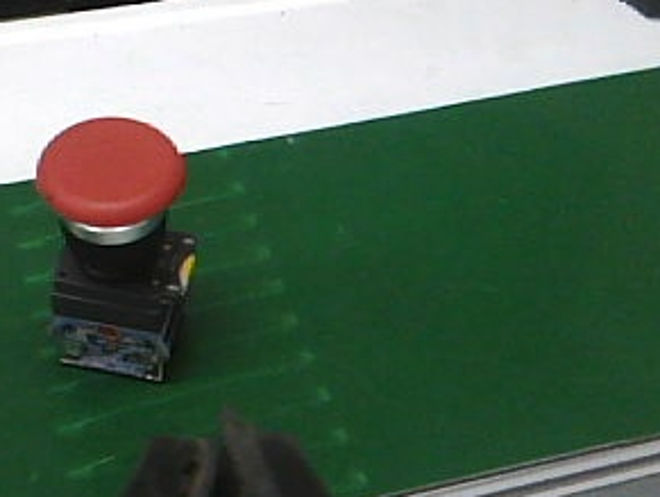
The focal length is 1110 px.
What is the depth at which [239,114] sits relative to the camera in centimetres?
51.2

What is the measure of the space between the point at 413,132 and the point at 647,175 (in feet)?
0.266

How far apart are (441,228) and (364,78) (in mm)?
176

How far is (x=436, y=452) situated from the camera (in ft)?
1.049

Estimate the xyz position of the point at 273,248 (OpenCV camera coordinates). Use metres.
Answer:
(-0.019, 0.000, 0.367)

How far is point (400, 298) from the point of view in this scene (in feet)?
1.169

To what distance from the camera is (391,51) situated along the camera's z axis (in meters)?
0.551

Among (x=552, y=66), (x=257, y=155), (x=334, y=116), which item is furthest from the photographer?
(x=552, y=66)

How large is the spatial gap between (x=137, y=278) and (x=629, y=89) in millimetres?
222

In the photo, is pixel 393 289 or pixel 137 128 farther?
pixel 393 289

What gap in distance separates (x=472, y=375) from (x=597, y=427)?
0.037m

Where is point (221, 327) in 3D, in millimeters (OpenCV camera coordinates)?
(-34, 25, 343)

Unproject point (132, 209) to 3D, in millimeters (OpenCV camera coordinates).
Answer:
(-49, -10, 271)

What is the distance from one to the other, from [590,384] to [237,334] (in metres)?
0.106

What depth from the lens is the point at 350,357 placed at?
1.113 ft

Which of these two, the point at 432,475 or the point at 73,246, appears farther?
the point at 432,475

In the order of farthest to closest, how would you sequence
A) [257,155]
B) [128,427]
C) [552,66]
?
[552,66] > [257,155] > [128,427]

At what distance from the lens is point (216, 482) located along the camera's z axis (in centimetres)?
11.2

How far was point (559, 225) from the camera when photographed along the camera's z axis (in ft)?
1.255

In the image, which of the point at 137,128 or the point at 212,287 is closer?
the point at 137,128

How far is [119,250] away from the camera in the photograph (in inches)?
11.23

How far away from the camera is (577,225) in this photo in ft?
1.257

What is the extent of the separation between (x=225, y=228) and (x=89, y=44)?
0.207m
